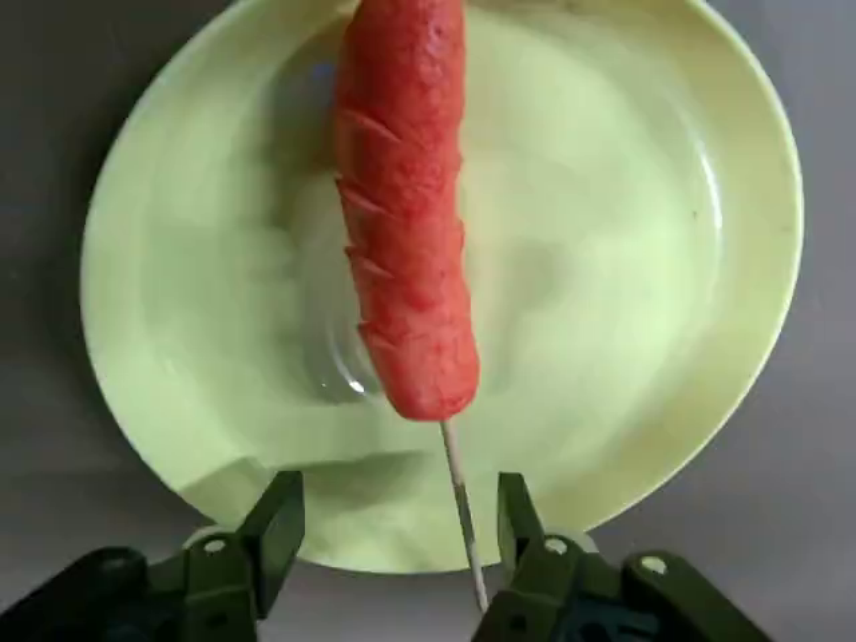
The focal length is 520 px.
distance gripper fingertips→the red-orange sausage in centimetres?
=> 9.2 cm
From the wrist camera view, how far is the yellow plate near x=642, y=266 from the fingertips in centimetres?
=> 9.9 cm
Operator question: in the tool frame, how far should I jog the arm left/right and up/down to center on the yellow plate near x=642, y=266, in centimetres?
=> right by 7.1 cm, up by 6.9 cm
